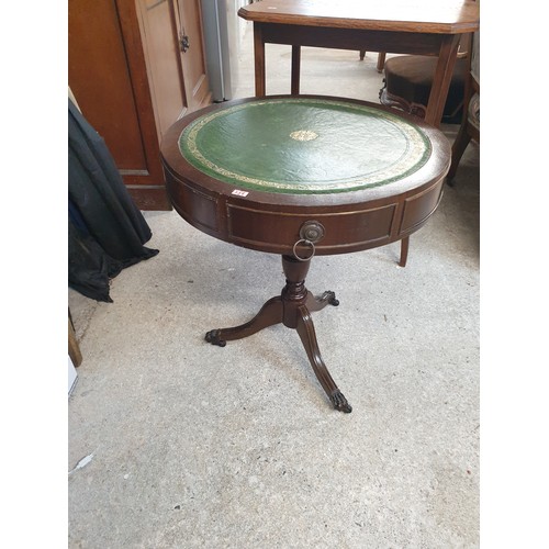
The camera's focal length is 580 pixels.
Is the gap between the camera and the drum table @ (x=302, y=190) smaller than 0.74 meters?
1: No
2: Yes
1
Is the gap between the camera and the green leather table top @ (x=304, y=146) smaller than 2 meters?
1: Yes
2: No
1
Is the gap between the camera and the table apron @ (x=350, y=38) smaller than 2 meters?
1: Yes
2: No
1
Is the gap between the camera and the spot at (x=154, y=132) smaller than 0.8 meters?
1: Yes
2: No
2
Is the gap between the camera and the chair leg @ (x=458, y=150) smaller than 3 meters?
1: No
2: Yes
2
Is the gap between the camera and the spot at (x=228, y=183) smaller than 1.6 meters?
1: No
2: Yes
2
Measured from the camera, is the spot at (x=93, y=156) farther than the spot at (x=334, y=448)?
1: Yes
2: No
1
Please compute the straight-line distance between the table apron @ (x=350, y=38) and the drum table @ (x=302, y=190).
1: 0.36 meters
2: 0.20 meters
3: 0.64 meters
3
